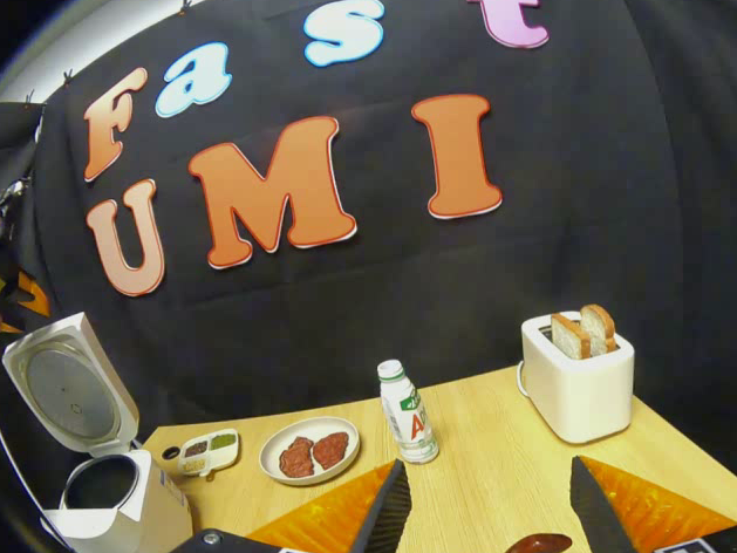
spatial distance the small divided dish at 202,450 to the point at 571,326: 82.3 centimetres
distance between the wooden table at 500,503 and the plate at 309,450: 37.7 centimetres
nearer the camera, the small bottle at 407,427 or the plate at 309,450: The small bottle
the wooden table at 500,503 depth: 38.6 centimetres
